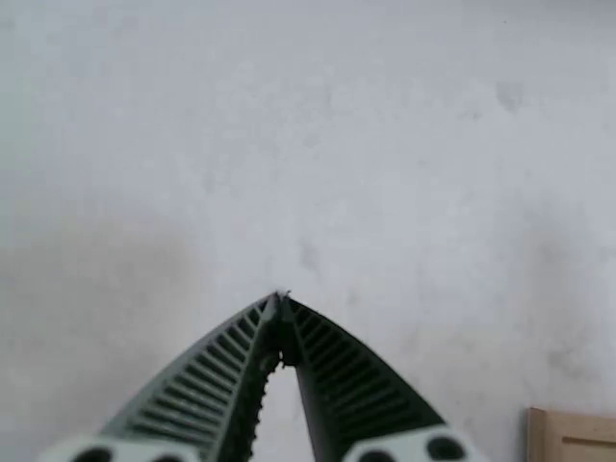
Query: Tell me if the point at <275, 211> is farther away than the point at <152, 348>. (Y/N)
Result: Y
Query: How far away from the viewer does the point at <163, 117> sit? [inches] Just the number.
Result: 6.3
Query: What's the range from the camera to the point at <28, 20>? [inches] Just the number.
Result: 6.0
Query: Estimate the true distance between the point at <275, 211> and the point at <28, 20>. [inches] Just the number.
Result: 4.3
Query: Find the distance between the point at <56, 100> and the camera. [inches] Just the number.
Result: 5.9
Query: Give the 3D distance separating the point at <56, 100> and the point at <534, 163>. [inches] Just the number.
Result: 8.0
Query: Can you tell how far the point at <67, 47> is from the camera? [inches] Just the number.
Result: 6.1
